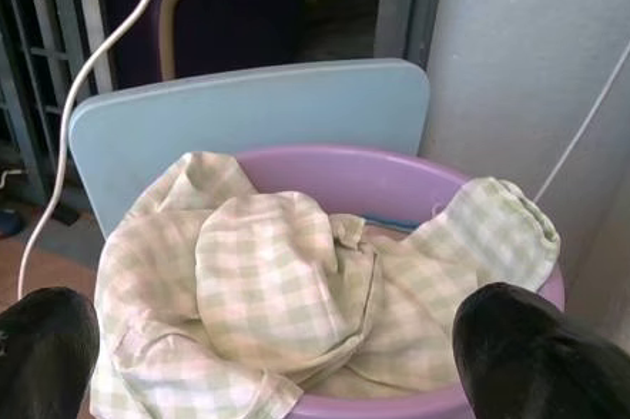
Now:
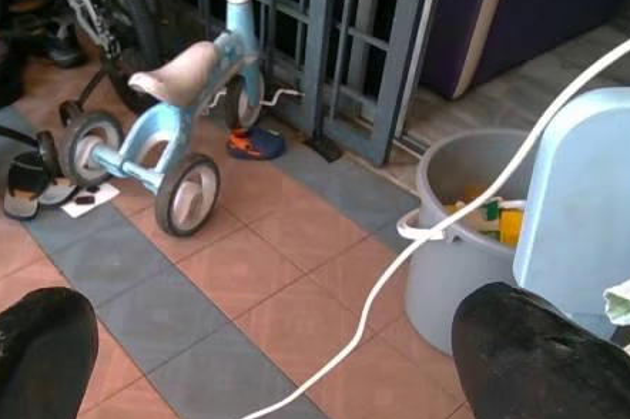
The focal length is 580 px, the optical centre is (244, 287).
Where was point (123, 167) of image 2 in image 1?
out of view
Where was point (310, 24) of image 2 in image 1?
[9, 109]
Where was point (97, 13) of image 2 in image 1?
out of view
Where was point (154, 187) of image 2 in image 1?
out of view
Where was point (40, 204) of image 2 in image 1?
out of view
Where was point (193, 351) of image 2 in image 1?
out of view
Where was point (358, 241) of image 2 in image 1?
hidden
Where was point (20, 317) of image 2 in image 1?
on the gripper
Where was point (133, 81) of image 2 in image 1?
out of view
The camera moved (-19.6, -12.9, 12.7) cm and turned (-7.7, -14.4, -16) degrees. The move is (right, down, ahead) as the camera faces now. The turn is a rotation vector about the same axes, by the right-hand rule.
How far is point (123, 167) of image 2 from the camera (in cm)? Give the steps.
Match in image 1: out of view, so can't triangulate
Depth ≈ 123.4 cm
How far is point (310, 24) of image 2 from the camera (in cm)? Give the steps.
Match in image 1: (9, 109)
Lens distortion: small
With the camera's turn undone = (9, 109) rotated by (7.7, 14.4, 16) degrees = (223, -6)
Disparity in x = 223 - 310 = -87 px
Pixels from centre = 223 - 244 = -21 px
Depth = (focal length × move right - pixels from centre × move ahead) / disparity = (580 × (-19.6) - (-21) × 12.7) / (-87) = (-11368 - (-266.7)) / (-87) = -11101.3 / (-87) = 127.6 cm
